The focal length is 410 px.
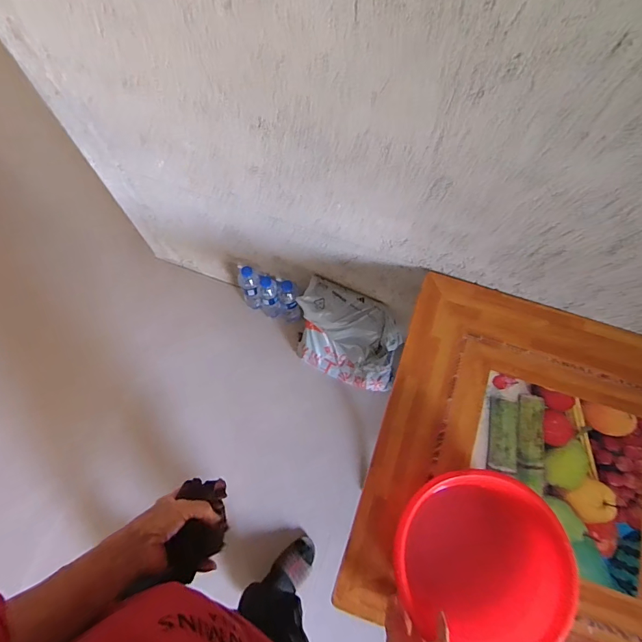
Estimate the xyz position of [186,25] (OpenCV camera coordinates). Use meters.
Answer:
(-0.189, -0.418, 0.577)

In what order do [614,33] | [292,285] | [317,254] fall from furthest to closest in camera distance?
[292,285] > [317,254] > [614,33]

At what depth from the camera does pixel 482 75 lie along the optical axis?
1.637ft

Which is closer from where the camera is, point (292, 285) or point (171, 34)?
point (171, 34)

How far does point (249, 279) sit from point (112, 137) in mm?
506

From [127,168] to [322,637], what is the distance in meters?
1.274

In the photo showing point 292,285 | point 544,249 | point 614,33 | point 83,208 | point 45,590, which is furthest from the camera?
point 83,208

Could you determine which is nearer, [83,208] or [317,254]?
[317,254]

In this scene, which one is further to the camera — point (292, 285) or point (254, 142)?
point (292, 285)

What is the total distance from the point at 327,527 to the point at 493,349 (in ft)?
2.364

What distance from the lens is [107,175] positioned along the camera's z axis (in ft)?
3.393

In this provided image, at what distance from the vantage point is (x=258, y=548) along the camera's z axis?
3.695 feet

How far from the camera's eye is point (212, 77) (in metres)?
0.646

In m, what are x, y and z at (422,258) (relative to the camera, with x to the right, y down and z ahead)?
(0.221, -0.136, 0.889)

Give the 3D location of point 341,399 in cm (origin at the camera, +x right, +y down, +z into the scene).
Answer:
(6.7, 25.7, 133.2)

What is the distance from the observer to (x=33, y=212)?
80.46 inches

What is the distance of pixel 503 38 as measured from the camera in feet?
1.493

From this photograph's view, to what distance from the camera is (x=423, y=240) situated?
825 mm

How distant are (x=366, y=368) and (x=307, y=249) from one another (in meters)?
0.353

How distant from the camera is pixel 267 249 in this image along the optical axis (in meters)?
1.105

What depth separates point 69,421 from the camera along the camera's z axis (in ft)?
4.506

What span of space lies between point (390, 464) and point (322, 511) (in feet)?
1.792

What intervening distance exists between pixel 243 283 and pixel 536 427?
2.845 feet
